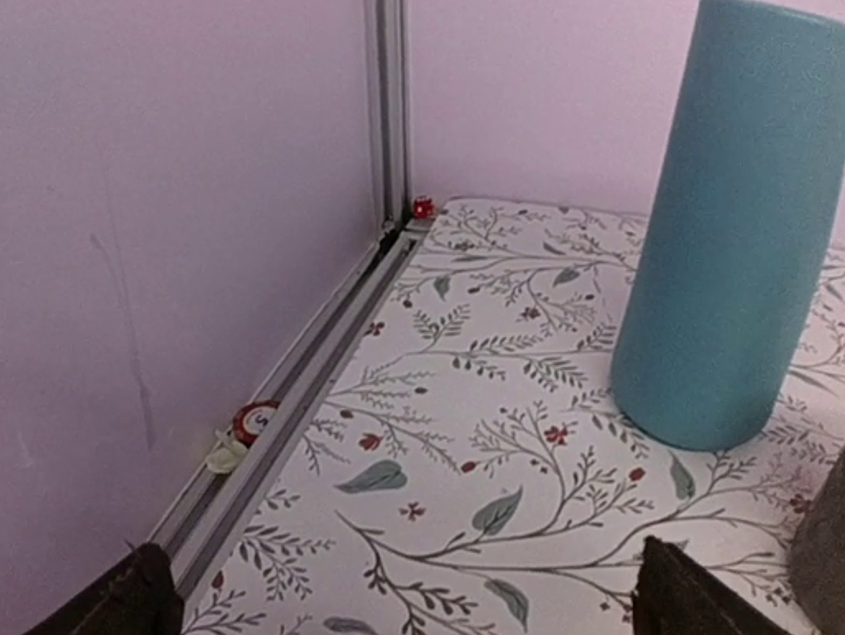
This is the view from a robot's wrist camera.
To be level with the teal vase, the gripper must still advance 12.7 cm.
The teal vase lies to the gripper's right.
Measured in the wrist cam image, the teal vase's vertical distance from the end effector's aim line is 4.1 cm up.
